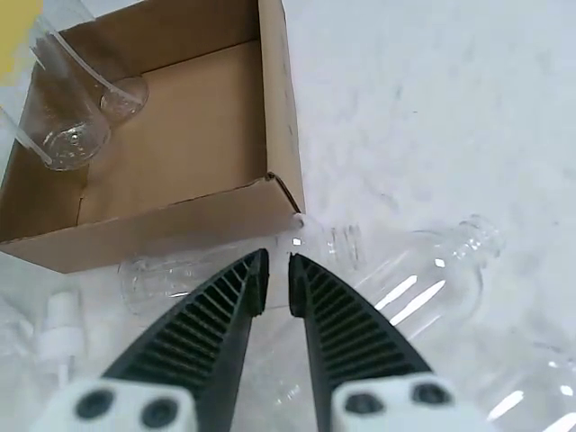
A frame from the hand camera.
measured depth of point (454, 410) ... 7.5 cm
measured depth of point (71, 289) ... 23.8 cm
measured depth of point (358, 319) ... 10.4 cm
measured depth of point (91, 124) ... 28.3 cm
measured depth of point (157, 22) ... 26.3 cm
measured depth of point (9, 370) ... 22.3 cm
